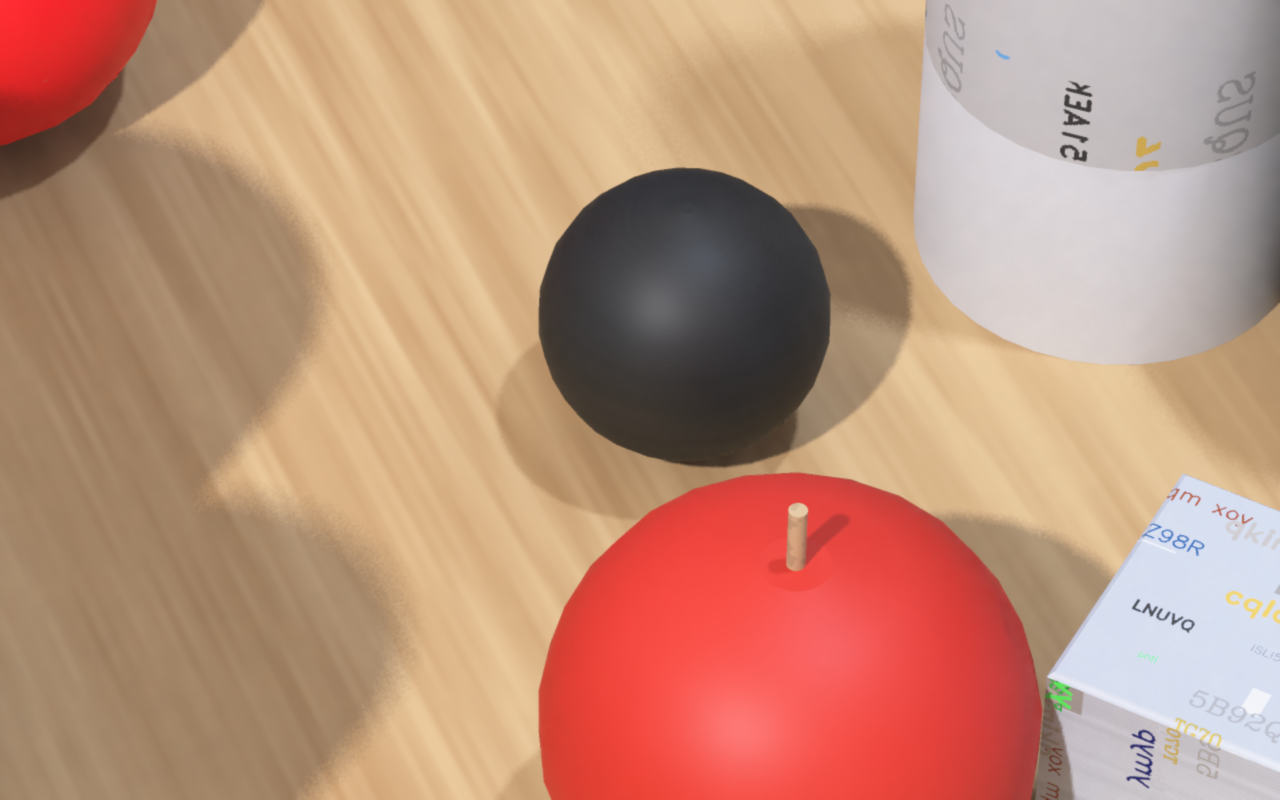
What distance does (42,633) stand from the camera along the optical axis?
2.553 feet

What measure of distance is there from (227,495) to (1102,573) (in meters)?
0.128

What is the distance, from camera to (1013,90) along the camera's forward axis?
78.6 centimetres

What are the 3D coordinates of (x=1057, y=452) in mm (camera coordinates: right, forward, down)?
(62, 805, 8)

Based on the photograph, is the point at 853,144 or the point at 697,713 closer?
the point at 697,713

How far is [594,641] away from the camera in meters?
0.709

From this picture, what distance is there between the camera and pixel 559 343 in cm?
78.3

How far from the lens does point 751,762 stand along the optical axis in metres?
0.694

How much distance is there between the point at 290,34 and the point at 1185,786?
8.79 inches

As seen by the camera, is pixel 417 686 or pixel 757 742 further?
pixel 417 686

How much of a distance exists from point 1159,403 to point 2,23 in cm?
18.2

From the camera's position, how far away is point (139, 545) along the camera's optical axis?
0.790 metres

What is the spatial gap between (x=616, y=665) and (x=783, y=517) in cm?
3.0

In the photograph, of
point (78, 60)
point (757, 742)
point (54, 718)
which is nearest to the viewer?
point (757, 742)

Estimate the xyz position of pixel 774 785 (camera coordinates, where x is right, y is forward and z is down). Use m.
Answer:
(0.017, 0.694, 0.049)

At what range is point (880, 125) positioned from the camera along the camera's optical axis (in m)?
0.854

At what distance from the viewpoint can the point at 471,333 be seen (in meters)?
0.821
